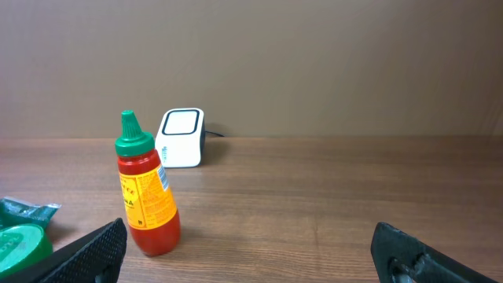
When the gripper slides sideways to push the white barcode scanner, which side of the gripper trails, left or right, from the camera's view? Right.
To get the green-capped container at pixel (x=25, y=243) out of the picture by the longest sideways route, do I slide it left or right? Right.
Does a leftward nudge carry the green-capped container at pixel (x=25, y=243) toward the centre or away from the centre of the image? Away from the centre.
